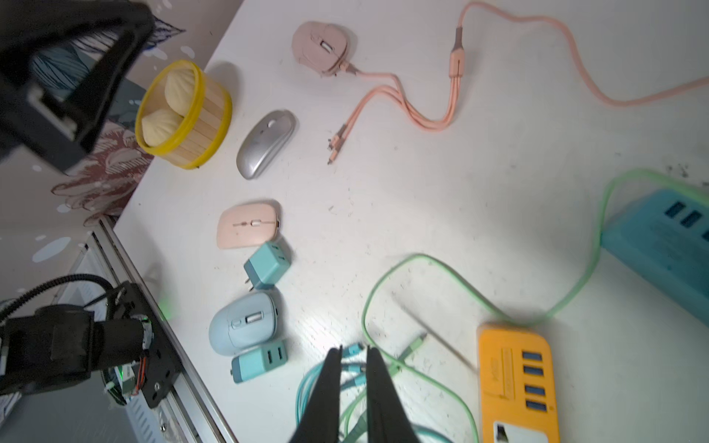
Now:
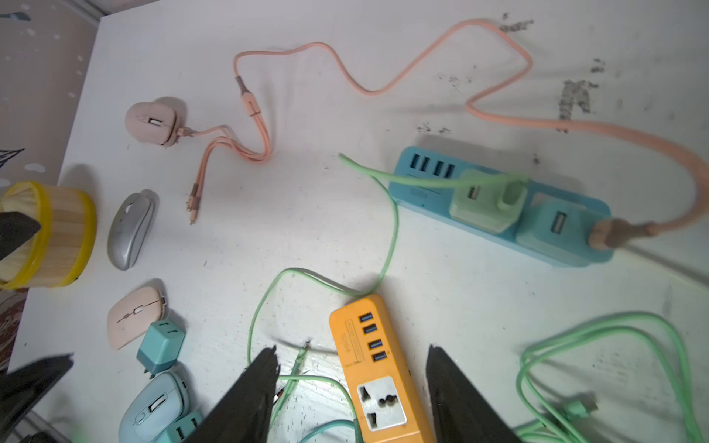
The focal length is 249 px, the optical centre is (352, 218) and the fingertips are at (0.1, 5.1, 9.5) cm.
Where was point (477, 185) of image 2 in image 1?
out of view
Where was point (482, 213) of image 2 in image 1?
out of view
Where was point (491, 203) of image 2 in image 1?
out of view
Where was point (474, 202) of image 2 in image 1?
out of view
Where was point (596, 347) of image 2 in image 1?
out of view
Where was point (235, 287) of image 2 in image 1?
[357, 245]
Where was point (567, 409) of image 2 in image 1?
out of view
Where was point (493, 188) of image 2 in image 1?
out of view
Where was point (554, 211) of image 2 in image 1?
out of view
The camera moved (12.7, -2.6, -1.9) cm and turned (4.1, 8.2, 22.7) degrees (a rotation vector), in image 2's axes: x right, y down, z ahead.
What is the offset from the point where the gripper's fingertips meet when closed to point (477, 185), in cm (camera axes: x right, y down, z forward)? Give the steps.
Same point in image 1: out of view, so can't triangulate
Depth by eye ≈ 16.4 cm
Right of the camera = (x - centre x) · depth / focal length = (477 - 352) · 16.4 / 249 = 8.2 cm
Down from the camera = (y - centre y) · depth / focal length = (185 - 218) · 16.4 / 249 = -2.2 cm
From the fingertips = (right, down, depth) - fingertips = (8.2, -2.2, 16.4) - (0.1, 5.1, 9.5) = (8.1, -7.3, 6.9) cm
Between the fingers? no
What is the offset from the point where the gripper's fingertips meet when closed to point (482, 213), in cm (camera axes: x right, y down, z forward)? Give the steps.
Same point in image 1: out of view, so can't triangulate
Depth by eye ≈ 16.2 cm
Right of the camera = (x - centre x) · depth / focal length = (482 - 352) · 16.2 / 249 = 8.5 cm
Down from the camera = (y - centre y) · depth / focal length = (213 - 218) · 16.2 / 249 = -0.3 cm
From the fingertips = (right, down, depth) - fingertips = (8.5, -0.3, 16.2) - (0.1, 5.1, 9.5) = (8.4, -5.4, 6.7) cm
Between the fingers? no
